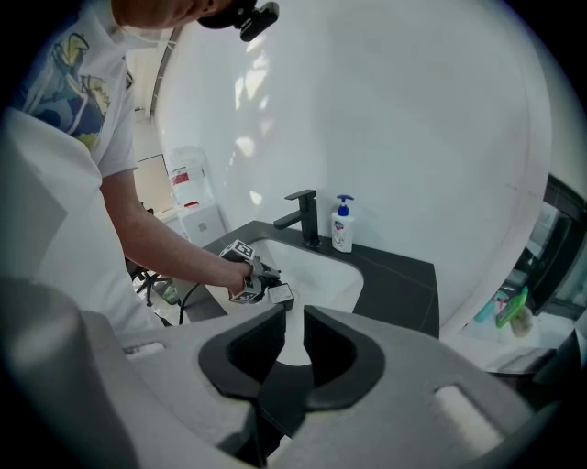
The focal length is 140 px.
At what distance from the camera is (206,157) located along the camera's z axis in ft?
2.663

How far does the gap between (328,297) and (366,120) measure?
515 millimetres

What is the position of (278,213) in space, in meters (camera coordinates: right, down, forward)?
(-0.073, -0.095, 0.631)

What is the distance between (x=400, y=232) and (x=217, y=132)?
3.231 feet

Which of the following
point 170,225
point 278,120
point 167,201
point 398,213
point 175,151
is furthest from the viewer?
point 167,201

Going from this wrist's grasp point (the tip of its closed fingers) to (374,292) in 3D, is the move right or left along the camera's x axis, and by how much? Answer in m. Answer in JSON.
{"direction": "right", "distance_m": 0.194}

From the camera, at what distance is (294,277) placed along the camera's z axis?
0.504 metres

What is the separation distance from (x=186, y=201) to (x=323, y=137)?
3.327 ft

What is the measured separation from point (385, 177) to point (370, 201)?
0.081m

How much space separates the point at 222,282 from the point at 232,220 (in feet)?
2.489

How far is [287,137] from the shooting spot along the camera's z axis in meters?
0.427

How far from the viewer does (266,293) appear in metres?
0.415

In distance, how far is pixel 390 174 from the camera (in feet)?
1.004

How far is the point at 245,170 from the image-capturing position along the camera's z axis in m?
0.635

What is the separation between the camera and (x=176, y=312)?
1012 mm

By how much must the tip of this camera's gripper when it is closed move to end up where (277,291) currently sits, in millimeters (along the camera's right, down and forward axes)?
(-43, 119, 289)

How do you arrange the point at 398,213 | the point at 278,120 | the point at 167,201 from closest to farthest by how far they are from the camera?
1. the point at 398,213
2. the point at 278,120
3. the point at 167,201

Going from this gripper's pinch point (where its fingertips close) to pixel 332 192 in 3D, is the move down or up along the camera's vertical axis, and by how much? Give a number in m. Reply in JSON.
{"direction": "up", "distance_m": 0.189}

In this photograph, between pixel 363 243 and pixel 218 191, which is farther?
pixel 218 191

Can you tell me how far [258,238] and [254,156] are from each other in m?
0.367

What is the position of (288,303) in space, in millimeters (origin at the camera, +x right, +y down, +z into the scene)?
(-17, 201, 377)

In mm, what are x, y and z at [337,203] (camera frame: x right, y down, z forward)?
(141, -101, 439)

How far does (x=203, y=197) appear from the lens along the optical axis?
93.8 cm

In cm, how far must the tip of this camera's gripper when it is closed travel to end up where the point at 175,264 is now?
22.8

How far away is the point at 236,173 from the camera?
68.9cm

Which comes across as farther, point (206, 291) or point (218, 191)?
point (218, 191)

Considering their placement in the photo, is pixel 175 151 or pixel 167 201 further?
pixel 167 201
